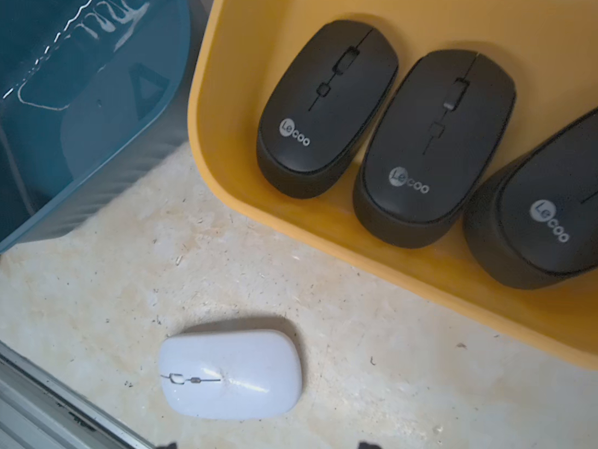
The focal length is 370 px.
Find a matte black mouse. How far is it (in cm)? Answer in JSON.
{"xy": [326, 99], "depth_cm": 20.0}
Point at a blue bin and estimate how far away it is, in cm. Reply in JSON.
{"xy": [52, 75], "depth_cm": 31.0}
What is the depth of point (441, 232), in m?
0.192
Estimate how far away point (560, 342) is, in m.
0.144
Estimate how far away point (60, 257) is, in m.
0.324
